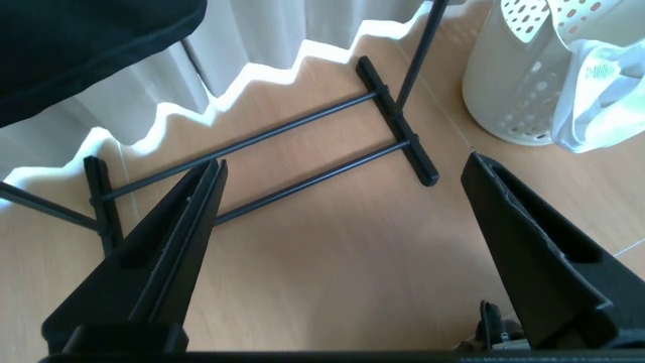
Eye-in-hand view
Prompt: Give me the depth of the spot at (16, 209). (Unit: meters)
Response: 0.831 m from the camera.

Prompt: If I'm looking through this camera, how far away is the spot at (67, 269) in meters?
Response: Around 0.763 m.

Prompt: The spot at (420, 271) is how far from the camera in meters?
Response: I'd estimate 0.742 m.

Prompt: Find the difference in distance from the camera, the spot at (265, 182) versus the spot at (583, 113). (Unit: meters)
Response: By about 0.287 m.

Prompt: At what distance from the camera does the spot at (623, 156) appear in meters?
Response: Around 0.846 m.

Prompt: Measure the straight-line distance from the spot at (583, 113) to the spot at (265, 182). (Unit: meters)
Response: ~0.645 m

